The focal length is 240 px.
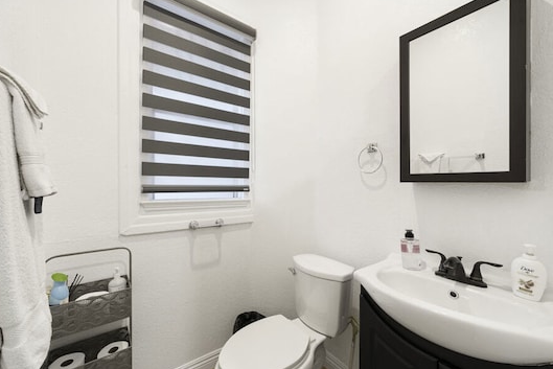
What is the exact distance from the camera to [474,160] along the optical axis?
91 centimetres

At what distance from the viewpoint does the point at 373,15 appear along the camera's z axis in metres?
1.28

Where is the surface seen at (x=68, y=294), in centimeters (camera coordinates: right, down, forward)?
(-84, 44, 98)

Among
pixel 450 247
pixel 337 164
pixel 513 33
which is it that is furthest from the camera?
pixel 337 164

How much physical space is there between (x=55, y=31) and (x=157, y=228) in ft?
3.19

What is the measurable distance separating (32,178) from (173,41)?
1.11 metres

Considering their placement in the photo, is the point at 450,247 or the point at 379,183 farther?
the point at 379,183

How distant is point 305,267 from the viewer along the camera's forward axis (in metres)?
1.26

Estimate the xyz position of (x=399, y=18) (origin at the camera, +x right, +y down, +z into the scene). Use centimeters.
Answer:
(59, -80, 117)

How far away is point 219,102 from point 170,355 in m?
1.49

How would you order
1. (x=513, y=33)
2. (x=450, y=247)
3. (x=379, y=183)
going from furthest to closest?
(x=379, y=183), (x=450, y=247), (x=513, y=33)

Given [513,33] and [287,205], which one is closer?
[513,33]

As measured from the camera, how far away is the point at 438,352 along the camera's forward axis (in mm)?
668

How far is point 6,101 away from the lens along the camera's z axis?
491 mm

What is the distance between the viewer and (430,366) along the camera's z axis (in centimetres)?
68

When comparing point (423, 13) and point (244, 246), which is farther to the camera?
point (244, 246)

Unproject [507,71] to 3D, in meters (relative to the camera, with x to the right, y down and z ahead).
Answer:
(0.79, -0.39, 0.83)

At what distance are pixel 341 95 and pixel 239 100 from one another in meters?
0.65

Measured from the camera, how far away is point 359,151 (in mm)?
1344

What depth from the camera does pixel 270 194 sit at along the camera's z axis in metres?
1.66

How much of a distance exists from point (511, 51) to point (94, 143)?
1684 millimetres

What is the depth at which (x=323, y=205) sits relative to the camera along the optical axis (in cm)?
154

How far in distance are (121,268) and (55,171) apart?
1.72 feet
